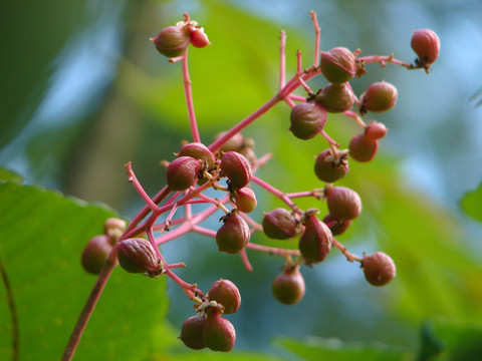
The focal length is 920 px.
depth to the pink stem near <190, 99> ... 7 inches
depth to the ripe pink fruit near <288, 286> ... 7 inches
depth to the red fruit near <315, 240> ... 7 inches
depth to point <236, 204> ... 6 inches
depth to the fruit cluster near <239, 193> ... 6 inches
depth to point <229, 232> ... 6 inches
